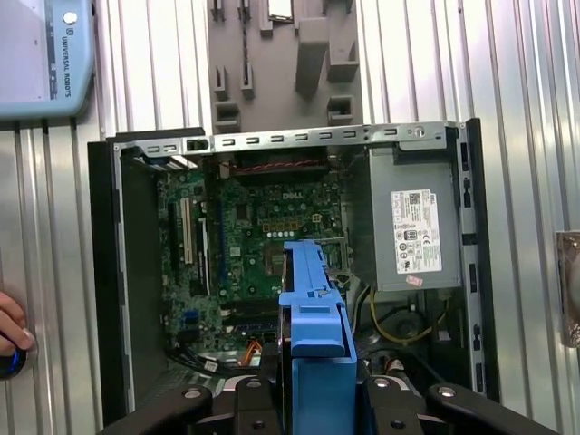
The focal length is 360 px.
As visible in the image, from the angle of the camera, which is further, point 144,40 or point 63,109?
point 144,40

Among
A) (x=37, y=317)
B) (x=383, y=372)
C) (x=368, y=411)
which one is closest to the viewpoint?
(x=368, y=411)

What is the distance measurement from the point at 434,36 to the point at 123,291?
518 mm

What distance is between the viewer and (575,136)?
504mm

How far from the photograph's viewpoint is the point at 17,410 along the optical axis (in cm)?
49.3

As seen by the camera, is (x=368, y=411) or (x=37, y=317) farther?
(x=37, y=317)

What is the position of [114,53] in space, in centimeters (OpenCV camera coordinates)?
(-24.5, -23.8, 50.3)

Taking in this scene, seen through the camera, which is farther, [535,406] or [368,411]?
[535,406]

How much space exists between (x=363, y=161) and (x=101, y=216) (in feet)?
0.83

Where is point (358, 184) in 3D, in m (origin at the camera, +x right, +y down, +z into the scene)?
(0.078, -0.041, 0.399)

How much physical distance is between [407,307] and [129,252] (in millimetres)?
355

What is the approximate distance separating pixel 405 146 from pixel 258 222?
8.69 inches

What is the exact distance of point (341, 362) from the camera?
0.385 ft

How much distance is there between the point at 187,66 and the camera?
50.4cm

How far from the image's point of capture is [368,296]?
479 millimetres

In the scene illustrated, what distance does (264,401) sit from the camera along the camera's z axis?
0.10 meters

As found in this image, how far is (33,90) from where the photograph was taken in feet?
1.54

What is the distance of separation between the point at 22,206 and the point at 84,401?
285 millimetres

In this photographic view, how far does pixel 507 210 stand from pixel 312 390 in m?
0.49

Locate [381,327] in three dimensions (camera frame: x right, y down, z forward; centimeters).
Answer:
(12.7, 14.3, 48.3)

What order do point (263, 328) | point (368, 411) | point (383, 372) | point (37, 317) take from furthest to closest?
point (37, 317) > point (263, 328) > point (383, 372) > point (368, 411)

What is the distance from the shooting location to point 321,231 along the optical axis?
0.48m

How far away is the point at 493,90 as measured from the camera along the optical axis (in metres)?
0.51
